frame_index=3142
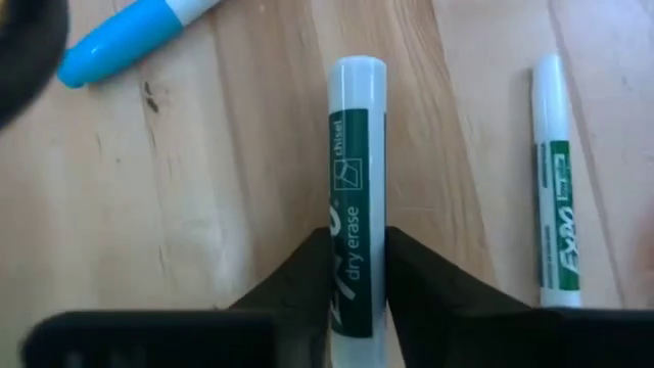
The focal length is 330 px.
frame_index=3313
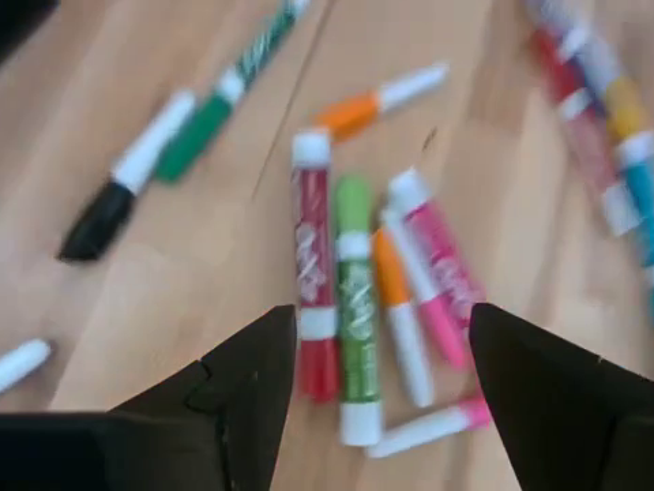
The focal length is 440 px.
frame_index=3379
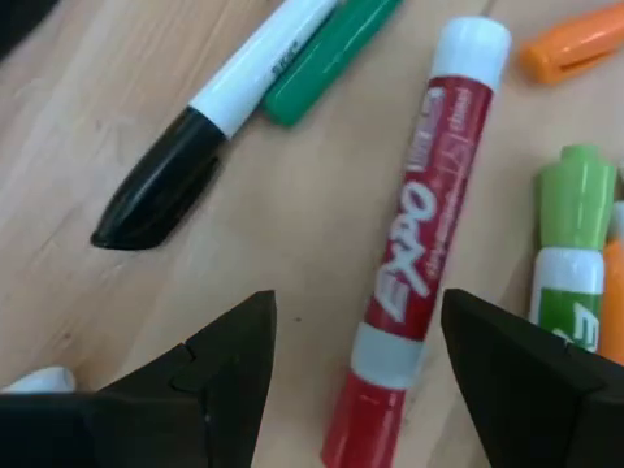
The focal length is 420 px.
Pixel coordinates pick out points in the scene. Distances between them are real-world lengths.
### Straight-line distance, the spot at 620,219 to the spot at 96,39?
Roughly 152 mm.

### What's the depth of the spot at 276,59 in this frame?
106 mm, roughly.

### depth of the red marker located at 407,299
Its depth is about 101 mm.

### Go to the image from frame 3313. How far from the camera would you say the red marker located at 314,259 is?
The camera is 200 mm from the red marker located at 314,259.

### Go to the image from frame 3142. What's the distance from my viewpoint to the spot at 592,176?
The camera is 104 mm from the spot at 592,176.

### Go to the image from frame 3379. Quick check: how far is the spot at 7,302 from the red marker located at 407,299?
That's roughly 95 mm.

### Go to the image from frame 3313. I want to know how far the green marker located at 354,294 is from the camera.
Approximately 201 mm.

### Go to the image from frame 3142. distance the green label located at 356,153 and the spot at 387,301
About 44 mm, straight-line.

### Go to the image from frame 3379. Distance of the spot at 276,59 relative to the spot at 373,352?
About 77 mm apart.

